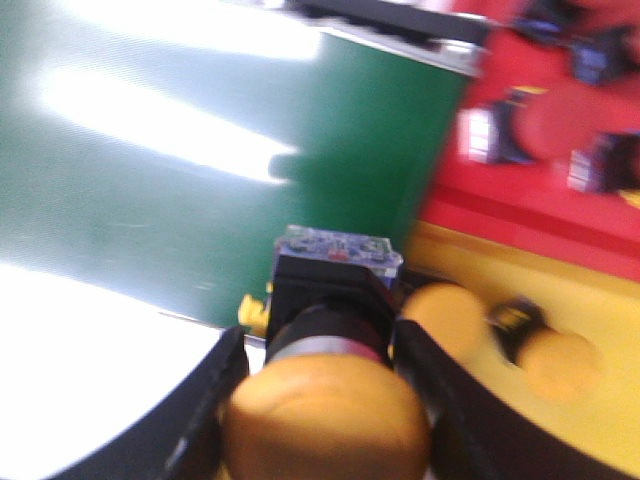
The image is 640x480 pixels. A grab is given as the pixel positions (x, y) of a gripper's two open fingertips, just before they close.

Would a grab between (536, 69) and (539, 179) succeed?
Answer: Yes

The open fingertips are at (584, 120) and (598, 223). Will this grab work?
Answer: No

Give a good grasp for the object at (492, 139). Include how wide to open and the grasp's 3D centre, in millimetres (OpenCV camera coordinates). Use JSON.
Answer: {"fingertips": [[528, 204], [536, 43]], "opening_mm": 81, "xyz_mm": [112, -53, 257]}

